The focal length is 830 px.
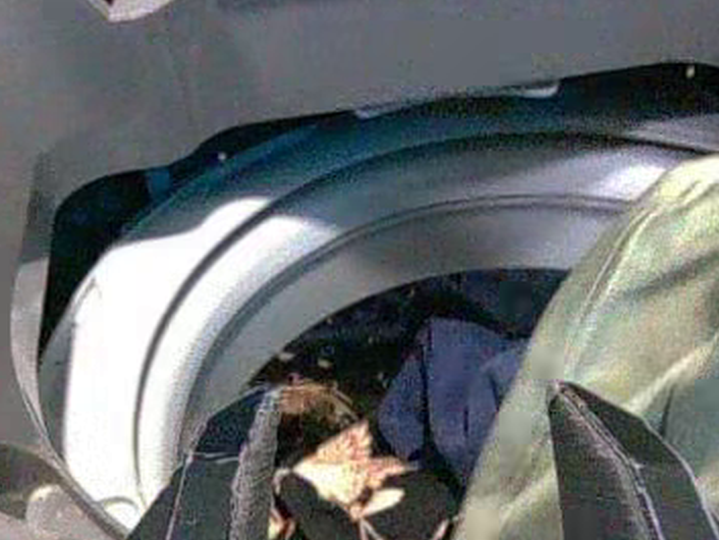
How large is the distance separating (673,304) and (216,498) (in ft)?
0.431

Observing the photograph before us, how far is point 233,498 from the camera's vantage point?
0.083m

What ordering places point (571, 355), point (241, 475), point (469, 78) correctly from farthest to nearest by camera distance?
point (469, 78) > point (571, 355) > point (241, 475)

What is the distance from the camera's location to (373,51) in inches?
14.35

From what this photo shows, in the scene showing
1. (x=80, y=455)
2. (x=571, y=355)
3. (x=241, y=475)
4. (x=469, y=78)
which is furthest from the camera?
(x=469, y=78)

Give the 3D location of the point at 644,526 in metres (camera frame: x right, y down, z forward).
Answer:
(0.027, 0.025, 0.080)

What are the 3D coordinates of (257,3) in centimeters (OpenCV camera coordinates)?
(-4.1, -10.6, 33.4)

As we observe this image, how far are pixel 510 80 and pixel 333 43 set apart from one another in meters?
0.090

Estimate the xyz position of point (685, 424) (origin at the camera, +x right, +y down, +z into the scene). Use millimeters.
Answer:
(59, 28, 153)

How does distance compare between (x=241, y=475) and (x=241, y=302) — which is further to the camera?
(x=241, y=302)

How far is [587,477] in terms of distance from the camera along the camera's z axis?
9.5 cm

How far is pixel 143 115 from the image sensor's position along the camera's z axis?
347 mm

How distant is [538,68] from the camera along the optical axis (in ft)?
1.284

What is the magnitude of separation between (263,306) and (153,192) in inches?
3.49

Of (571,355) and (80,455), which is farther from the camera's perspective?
(80,455)

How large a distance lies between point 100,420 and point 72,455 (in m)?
0.020

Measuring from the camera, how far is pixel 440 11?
356 millimetres

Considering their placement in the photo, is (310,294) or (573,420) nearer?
(573,420)

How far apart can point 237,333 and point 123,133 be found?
0.131 m

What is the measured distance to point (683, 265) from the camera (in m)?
0.181

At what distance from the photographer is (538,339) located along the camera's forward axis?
0.215 metres

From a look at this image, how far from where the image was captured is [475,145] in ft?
1.548

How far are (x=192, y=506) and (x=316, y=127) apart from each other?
1.203 ft
